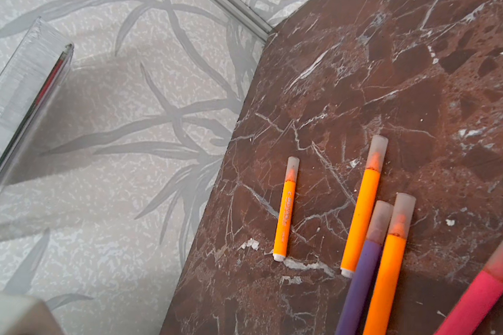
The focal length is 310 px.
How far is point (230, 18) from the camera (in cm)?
74.9
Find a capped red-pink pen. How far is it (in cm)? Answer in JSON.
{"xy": [460, 319], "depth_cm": 19.4}
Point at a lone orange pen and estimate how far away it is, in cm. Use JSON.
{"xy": [286, 211], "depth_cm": 38.8}
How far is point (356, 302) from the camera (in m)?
0.260
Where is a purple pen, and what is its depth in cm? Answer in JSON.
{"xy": [356, 296], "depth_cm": 26.1}
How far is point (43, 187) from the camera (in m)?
0.556
